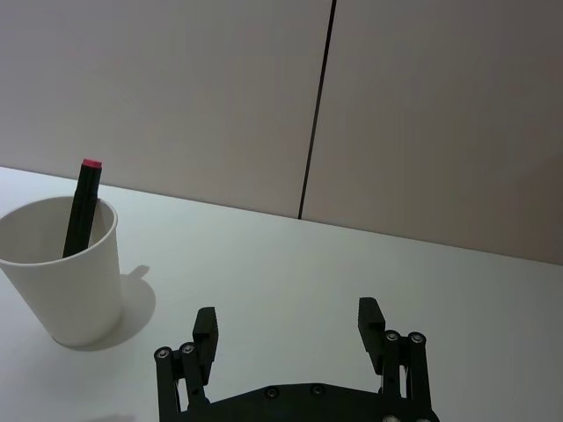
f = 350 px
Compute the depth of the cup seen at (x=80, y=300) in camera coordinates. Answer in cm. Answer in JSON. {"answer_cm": 27}
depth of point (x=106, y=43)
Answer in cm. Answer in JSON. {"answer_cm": 39}
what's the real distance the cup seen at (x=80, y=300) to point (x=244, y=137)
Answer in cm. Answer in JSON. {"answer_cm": 26}
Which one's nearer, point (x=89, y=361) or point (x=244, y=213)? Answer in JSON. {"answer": "point (x=89, y=361)"}
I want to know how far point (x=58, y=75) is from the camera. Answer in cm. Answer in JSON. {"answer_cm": 42}
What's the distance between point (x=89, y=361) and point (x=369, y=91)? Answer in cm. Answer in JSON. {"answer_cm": 38}
